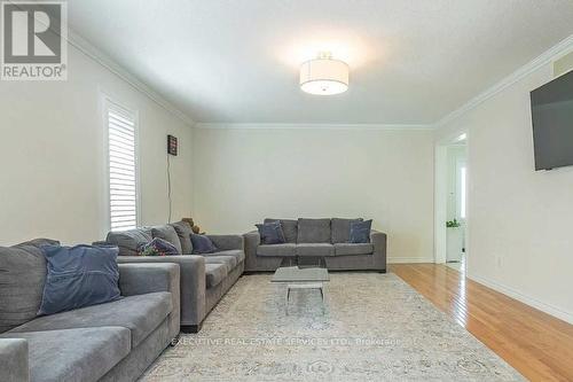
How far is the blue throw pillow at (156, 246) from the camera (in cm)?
352.1
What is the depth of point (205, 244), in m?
4.85
